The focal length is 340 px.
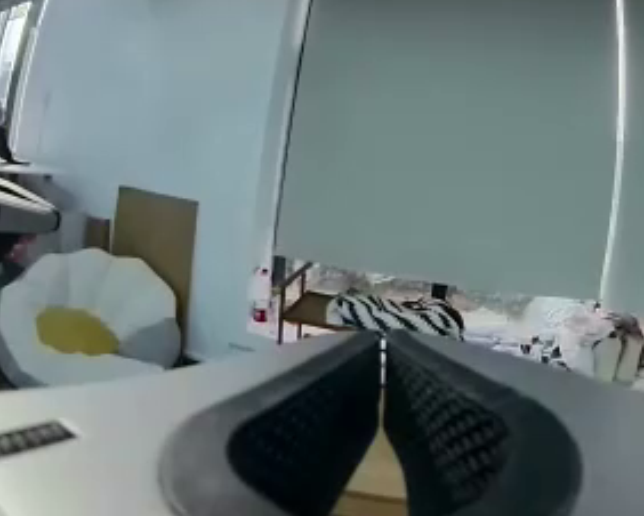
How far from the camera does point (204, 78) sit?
1695 millimetres

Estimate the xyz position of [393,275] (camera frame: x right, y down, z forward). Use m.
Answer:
(0.359, 0.093, 1.756)

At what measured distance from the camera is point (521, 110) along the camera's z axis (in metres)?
1.37

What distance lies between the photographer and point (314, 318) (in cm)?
144.8

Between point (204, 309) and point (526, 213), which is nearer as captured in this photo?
point (526, 213)

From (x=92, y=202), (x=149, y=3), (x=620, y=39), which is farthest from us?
(x=92, y=202)

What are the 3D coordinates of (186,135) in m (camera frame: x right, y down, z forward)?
(-0.762, -0.633, 1.796)

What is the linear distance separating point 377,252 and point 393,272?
0.434 ft

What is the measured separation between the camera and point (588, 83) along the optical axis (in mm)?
1220

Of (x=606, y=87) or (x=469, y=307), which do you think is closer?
(x=606, y=87)

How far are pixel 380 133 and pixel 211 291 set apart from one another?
4.006ft

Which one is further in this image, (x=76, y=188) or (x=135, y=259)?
(x=76, y=188)

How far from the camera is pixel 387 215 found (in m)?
1.70

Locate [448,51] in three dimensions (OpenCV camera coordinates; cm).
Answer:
(61.1, -100.9, 142.0)

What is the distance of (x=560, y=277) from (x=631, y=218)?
474 millimetres

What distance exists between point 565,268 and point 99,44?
317.9 centimetres

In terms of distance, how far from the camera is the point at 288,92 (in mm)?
1712

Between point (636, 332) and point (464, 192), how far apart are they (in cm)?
110.1

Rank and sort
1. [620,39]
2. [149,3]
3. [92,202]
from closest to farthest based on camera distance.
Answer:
[620,39], [149,3], [92,202]

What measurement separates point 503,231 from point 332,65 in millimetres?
1241

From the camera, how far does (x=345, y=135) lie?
1.69 meters

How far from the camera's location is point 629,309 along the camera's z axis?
4.534 ft

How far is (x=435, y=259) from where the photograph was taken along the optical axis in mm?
1669
